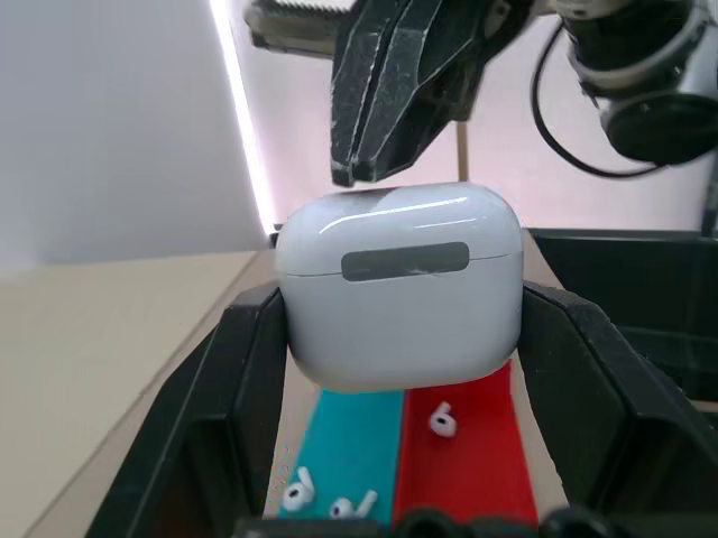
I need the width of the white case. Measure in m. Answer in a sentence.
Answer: The real width of the white case is roughly 0.049 metres.
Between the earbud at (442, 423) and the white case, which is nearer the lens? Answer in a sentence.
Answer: Depth-wise, of the white case and the earbud at (442, 423), the nearer is the white case.
